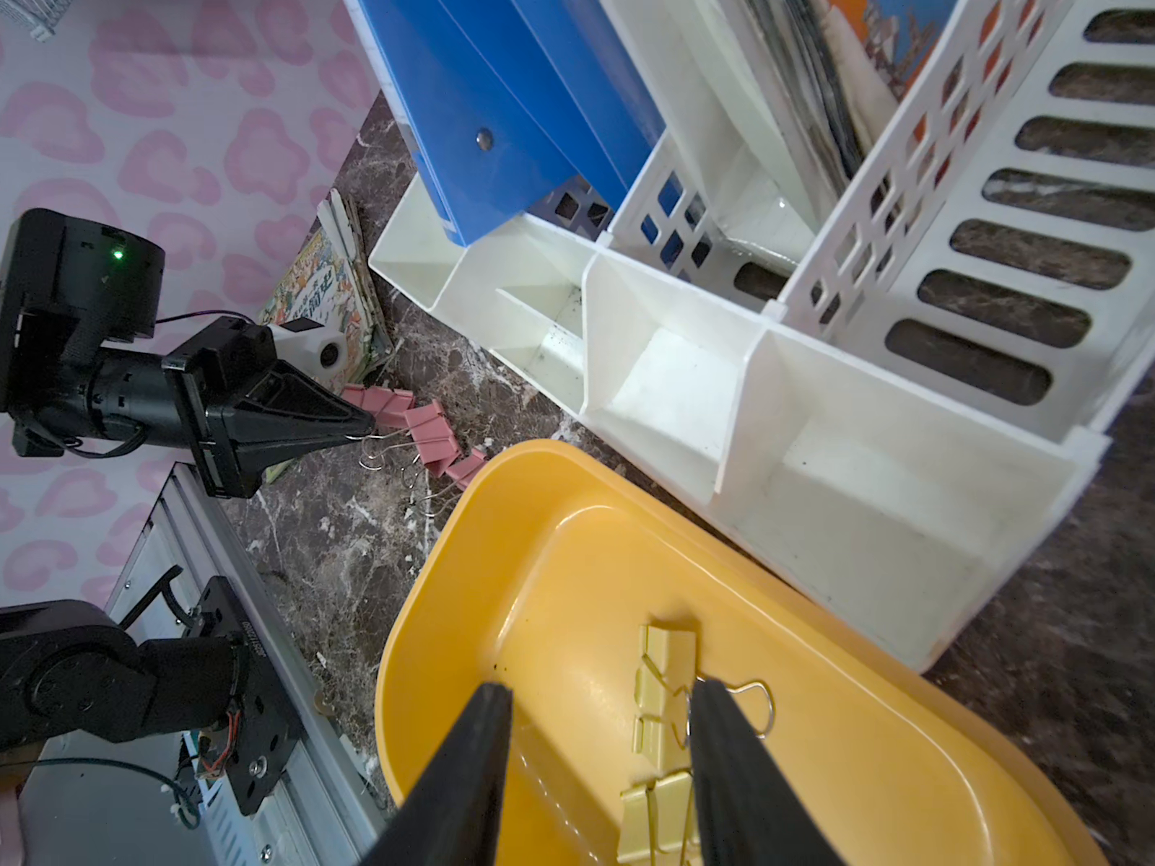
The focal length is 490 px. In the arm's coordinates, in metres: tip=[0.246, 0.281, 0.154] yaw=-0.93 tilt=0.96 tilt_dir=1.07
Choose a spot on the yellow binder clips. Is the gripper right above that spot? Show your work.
Yellow binder clips: pixel (660, 658)
Spot straight below the gripper: (761, 675)
Gap right in the image ≈ -0.042 m
Gap up in the image ≈ 0.005 m
Image right, in the arm's axes = (cos(yaw), sin(yaw)) = (cos(-0.93), sin(-0.93)) = (0.598, -0.802)
Image up, in the arm's axes = (-sin(yaw), cos(yaw)) = (0.802, 0.598)
Move = gap right × image right + gap up × image up = -0.042 × (0.598, -0.802) + 0.005 × (0.802, 0.598) = (-0.021, 0.037) m
New position = tip + move = (0.246, 0.281) + (-0.021, 0.037) = (0.225, 0.318) m
Length of the move = √((-0.021)² + 0.037²) = 0.043 m
Lined up (within 0.02 m)? 0.043 ≥ 0.02, so no
